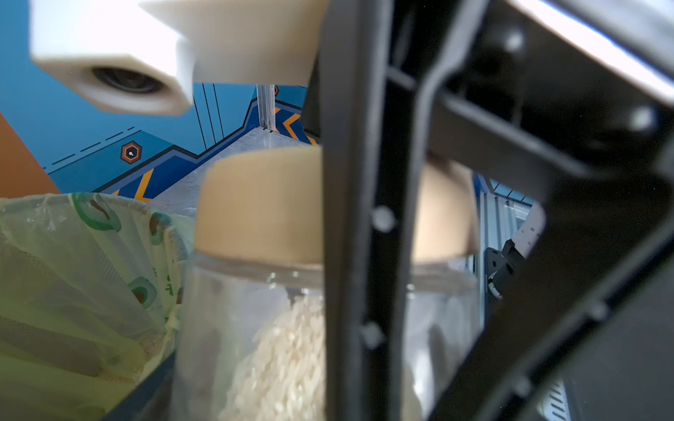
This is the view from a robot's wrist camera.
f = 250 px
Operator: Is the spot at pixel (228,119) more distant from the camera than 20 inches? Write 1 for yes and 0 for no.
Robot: 1
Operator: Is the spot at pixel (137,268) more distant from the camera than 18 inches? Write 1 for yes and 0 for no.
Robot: 0
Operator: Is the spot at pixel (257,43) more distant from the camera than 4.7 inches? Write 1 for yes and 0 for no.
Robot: 0
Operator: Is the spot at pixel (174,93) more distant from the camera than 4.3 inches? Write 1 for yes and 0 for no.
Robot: 0
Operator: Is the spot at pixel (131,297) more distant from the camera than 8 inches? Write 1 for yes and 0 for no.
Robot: 1
